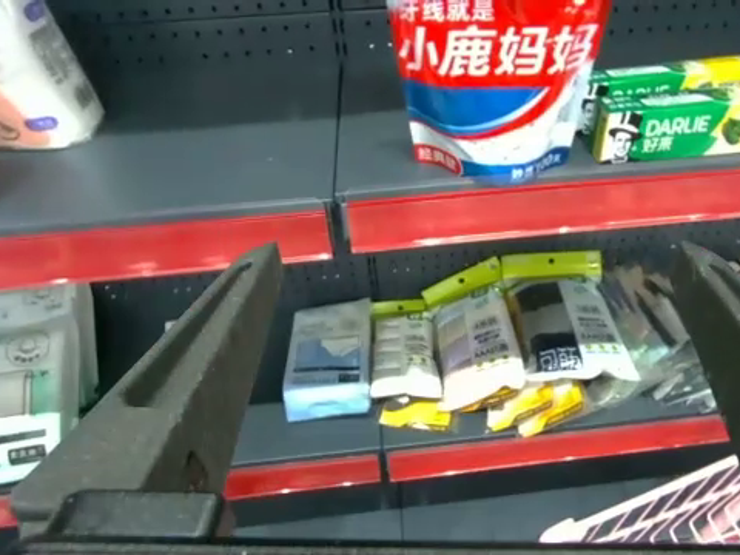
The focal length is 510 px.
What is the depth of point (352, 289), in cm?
81.6
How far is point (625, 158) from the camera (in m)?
0.397
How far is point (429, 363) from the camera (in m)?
0.739
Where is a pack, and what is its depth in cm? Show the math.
Position in the image: (495, 54)
Endpoints: (404, 91), (585, 91)
Size in pixels = 585 - 404 = 181 px
Actual size ≈ 12.4 cm
Distance from the camera = focal length × actual size / size in pixels = 510 × 12.4 / 181 = 34.9 cm
